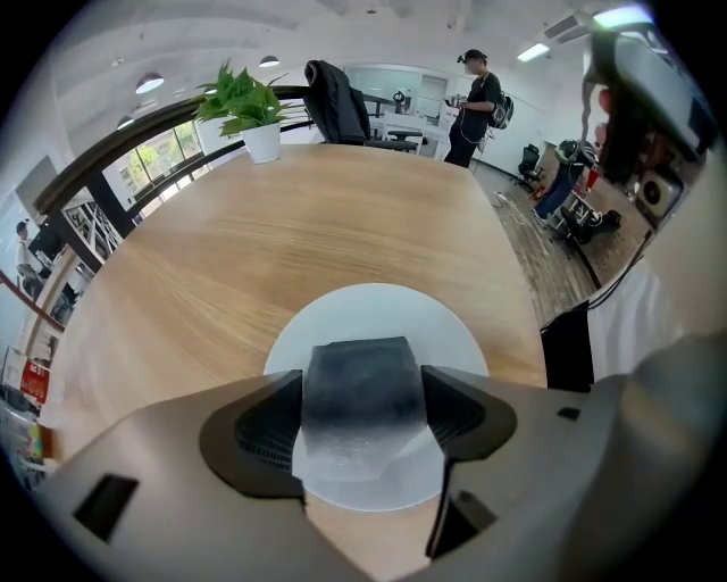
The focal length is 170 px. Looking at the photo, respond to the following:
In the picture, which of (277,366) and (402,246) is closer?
(277,366)

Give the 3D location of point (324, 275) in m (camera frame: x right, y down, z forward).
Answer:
(-0.035, -0.012, 0.158)

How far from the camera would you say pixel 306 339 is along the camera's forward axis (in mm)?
121

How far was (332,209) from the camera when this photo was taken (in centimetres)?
22.2

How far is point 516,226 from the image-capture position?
1.666 meters

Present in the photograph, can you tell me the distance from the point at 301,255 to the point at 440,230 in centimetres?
17.6

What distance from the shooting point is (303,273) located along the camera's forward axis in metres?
0.158

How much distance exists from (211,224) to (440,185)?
16.45 inches

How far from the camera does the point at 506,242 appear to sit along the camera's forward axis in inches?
8.35

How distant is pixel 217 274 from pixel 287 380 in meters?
0.150

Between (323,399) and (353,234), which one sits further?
(353,234)

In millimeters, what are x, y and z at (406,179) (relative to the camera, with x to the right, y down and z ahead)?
(89, -221, 306)

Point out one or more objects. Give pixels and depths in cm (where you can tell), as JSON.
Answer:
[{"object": "white plate", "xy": [459, 329], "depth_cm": 12.7}, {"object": "small block", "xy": [361, 381]}]

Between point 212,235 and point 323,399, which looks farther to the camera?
point 212,235

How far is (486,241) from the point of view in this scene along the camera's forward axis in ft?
0.679

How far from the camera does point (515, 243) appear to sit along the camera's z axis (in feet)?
4.733

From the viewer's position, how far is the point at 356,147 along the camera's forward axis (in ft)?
1.509

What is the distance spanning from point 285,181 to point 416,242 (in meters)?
0.275
